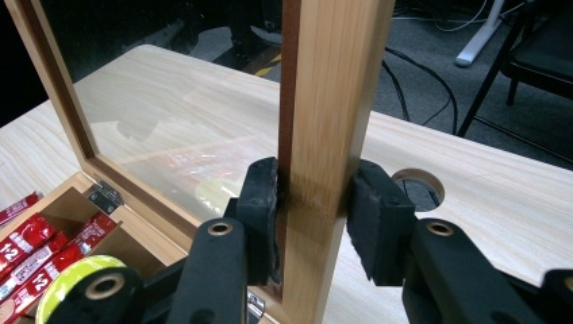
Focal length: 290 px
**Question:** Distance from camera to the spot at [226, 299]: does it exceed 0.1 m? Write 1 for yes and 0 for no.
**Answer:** 0

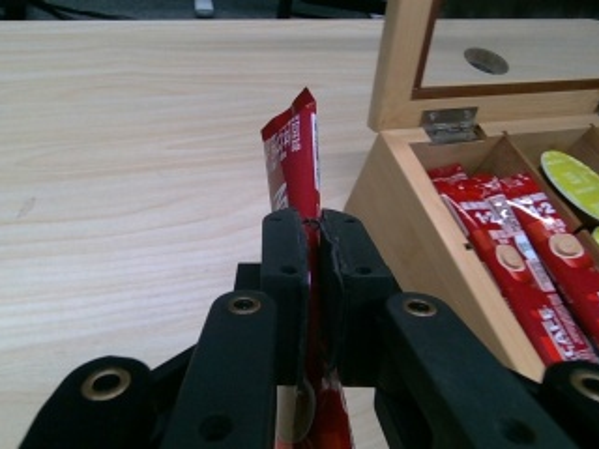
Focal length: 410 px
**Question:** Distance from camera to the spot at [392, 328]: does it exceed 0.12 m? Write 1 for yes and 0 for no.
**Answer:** 0

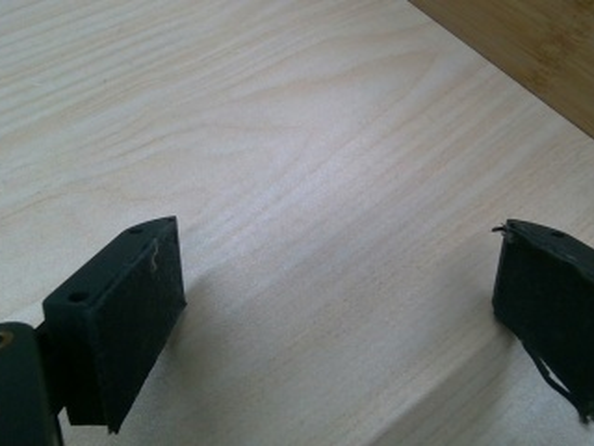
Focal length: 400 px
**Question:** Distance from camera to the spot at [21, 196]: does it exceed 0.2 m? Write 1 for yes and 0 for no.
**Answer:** 0

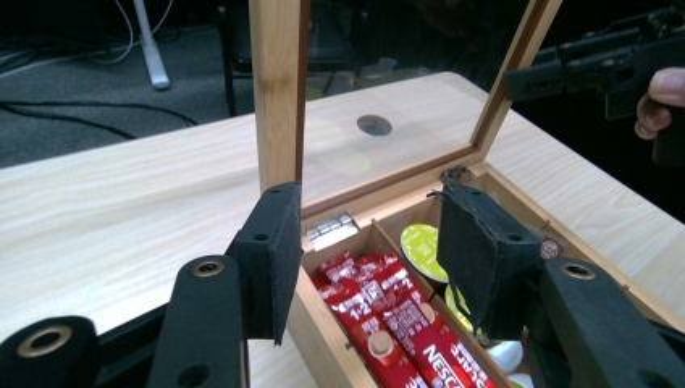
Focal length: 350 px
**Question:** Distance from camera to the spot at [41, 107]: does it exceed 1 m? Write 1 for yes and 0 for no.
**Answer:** 1

